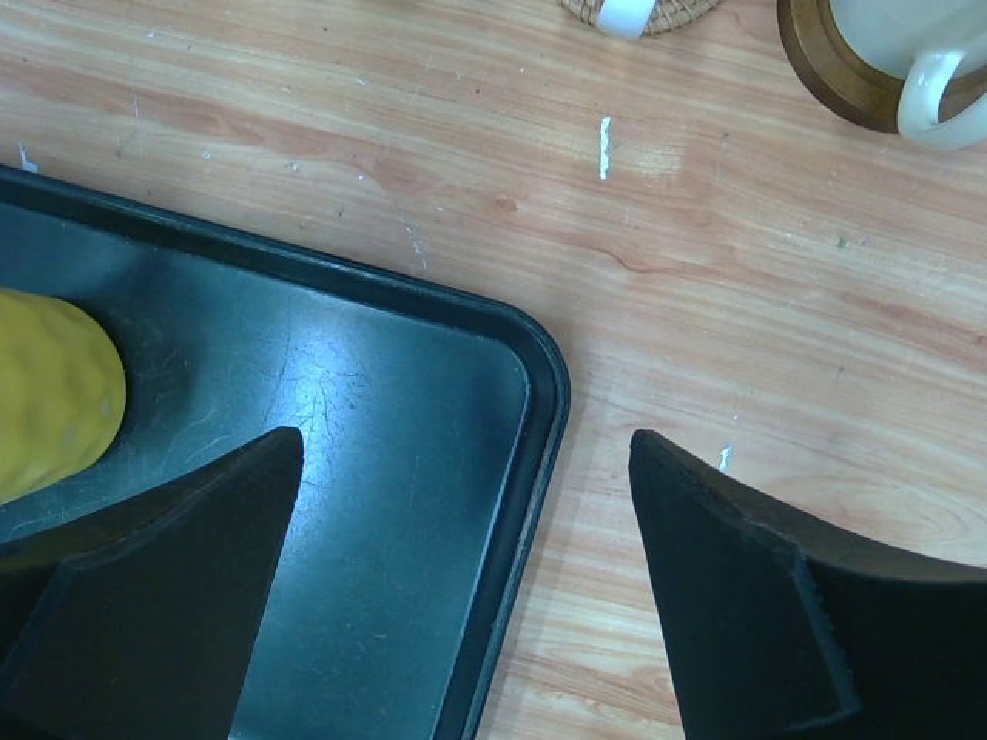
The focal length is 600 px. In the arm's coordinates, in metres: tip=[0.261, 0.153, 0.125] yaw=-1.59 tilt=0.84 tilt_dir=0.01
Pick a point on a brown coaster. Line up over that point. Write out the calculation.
Brown coaster: at (848, 85)
Where the gripper would land: (482, 405)
Offset right in the image ~ 0.149 m
Offset up in the image ~ 0.130 m
Image right, in the arm's axes = (cos(yaw), sin(yaw)) = (cos(-1.59), sin(-1.59)) = (-0.019, -1.000)
Image up, in the arm's axes = (-sin(yaw), cos(yaw)) = (1.000, -0.019)
Move = offset right * image right + offset up * image up = 0.149 * (-0.019, -1.000) + 0.130 * (1.000, -0.019) = (0.127, -0.151) m
Goal = tip + move = (0.261, 0.153) + (0.127, -0.151) = (0.388, 0.002) m
Distance to move = sqrt(0.127**2 + (-0.151)**2) = 0.197 m
Already lined up (within 0.02 m)? 0.197 >= 0.02, so no
